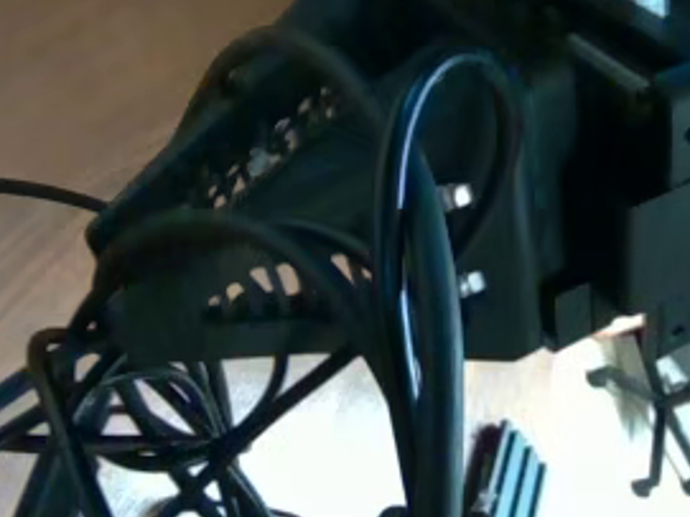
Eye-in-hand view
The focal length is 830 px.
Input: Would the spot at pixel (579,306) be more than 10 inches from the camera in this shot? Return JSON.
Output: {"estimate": false}
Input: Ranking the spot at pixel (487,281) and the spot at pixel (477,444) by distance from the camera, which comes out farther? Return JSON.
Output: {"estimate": "spot at pixel (477,444)"}
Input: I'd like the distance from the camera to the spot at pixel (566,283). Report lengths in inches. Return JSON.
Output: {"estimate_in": 6}
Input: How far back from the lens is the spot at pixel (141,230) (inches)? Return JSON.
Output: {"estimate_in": 6}
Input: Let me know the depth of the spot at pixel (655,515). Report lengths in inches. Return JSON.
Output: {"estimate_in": 95}
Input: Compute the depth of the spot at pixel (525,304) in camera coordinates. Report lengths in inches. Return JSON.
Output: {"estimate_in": 6}
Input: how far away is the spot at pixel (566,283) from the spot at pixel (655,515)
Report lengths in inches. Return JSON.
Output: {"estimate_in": 100}
